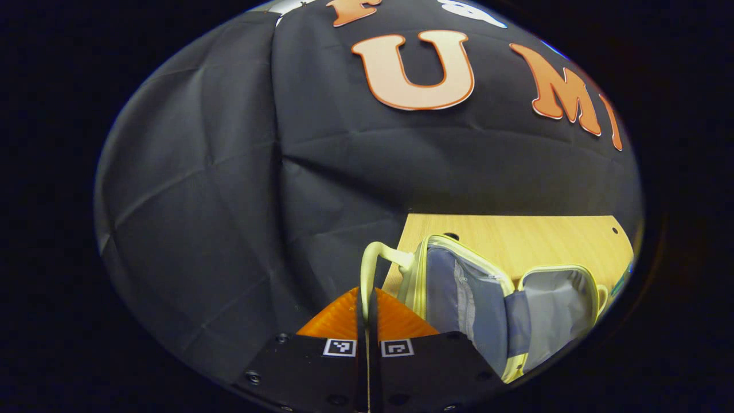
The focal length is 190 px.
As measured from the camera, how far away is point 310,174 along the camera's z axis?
61.8 centimetres

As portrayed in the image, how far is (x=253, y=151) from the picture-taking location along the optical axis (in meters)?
0.45

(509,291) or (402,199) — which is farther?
(402,199)

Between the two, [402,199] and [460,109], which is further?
[402,199]

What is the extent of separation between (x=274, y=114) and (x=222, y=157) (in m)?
0.26

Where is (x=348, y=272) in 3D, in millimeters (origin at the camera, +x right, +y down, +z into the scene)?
(-76, 296, 729)

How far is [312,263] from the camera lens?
0.70 meters

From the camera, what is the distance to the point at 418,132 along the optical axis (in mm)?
455

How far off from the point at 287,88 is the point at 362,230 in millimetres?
662

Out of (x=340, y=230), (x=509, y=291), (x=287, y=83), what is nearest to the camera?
(x=509, y=291)

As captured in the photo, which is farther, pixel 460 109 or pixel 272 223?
pixel 272 223

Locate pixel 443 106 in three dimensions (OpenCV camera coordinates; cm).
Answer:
(20.2, -30.9, 38.0)

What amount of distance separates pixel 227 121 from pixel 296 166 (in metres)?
0.31

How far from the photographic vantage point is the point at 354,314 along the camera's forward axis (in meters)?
0.10

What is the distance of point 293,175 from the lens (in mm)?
607

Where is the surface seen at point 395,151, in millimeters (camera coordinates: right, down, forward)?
(85, -197, 512)

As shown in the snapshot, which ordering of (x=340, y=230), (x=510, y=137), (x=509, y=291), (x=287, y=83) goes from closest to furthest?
(x=509, y=291) < (x=510, y=137) < (x=287, y=83) < (x=340, y=230)

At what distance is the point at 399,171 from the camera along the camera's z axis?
0.55 m

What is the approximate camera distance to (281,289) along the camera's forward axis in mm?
547

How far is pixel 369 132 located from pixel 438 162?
0.740 ft

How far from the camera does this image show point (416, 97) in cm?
38.9

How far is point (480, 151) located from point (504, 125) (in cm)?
12.2

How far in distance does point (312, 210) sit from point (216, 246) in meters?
0.38
